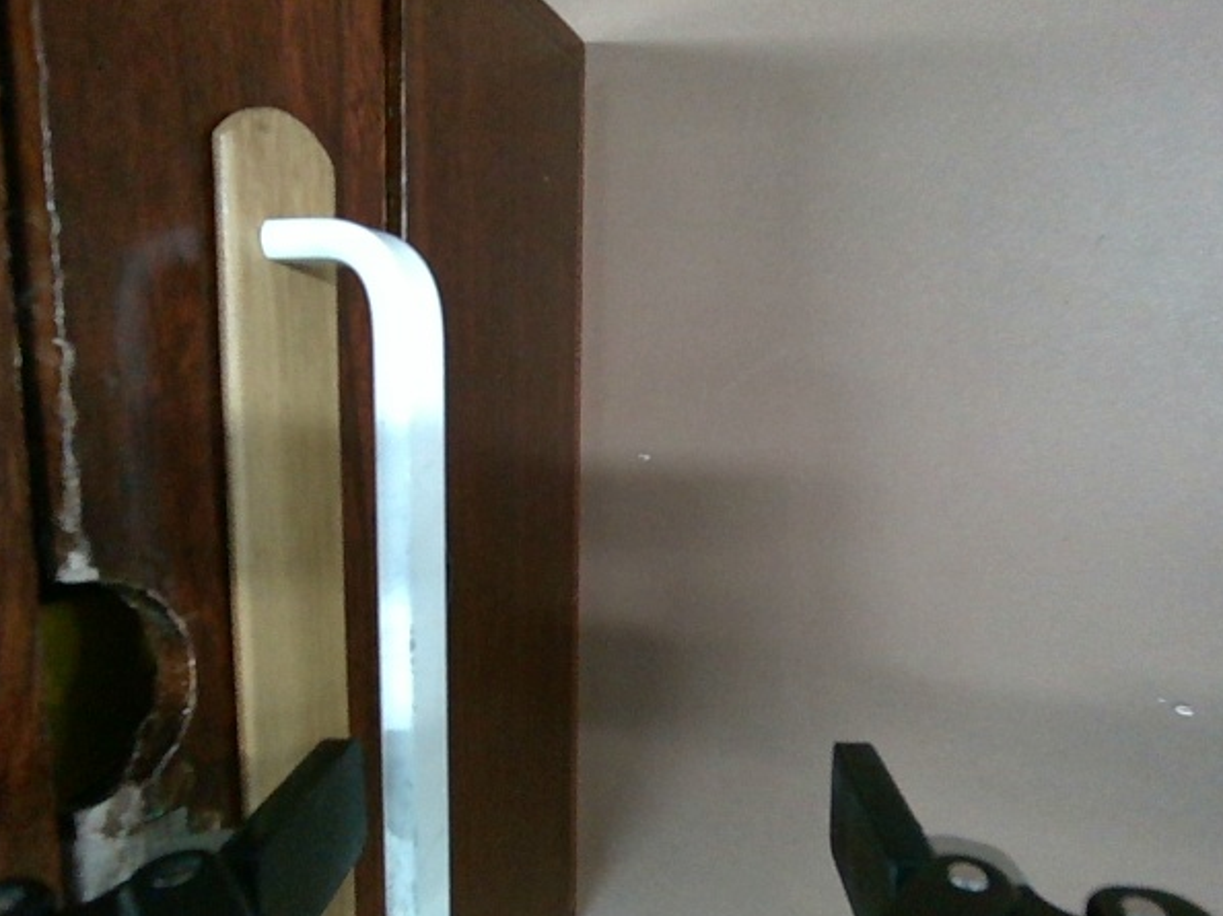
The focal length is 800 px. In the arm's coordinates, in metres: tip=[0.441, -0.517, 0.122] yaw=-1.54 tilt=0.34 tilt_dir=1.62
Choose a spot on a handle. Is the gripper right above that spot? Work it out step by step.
Handle: pixel (390, 268)
Going straight down, the gripper lands at: (739, 619)
Gap right in the picture ~ -0.026 m
Gap up in the picture ~ 0.103 m
Picture right, in the arm's axes = (cos(yaw), sin(yaw)) = (cos(-1.54), sin(-1.54)) = (0.031, -1.000)
Picture up, in the arm's axes = (-sin(yaw), cos(yaw)) = (1.000, 0.031)
Move = gap right * picture right + gap up * picture up = -0.026 * (0.031, -1.000) + 0.103 * (1.000, 0.031) = (0.102, 0.029) m
Goal = tip + move = (0.441, -0.517) + (0.102, 0.029) = (0.543, -0.488) m
Distance to move = sqrt(0.102**2 + 0.029**2) = 0.106 m
Lined up (within 0.02 m)? 0.106 >= 0.02, so no
